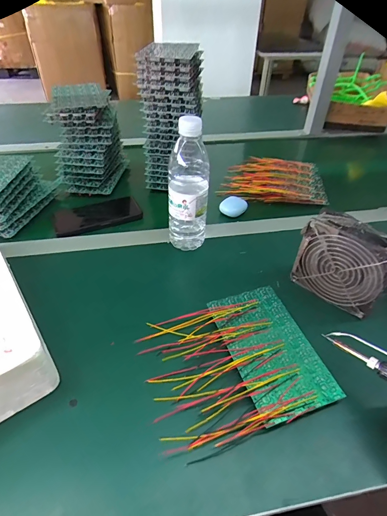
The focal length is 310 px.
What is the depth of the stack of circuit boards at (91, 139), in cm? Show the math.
Edge pixels: (74, 85), (98, 195)
Real span ~ 24.8 cm
Apparent span = sqrt((98 - 74)**2 + (195 - 85)**2) = 113 px
Distance from the camera = focal length * real span / apparent span = 310 * 24.8 / 113 = 68.0 cm
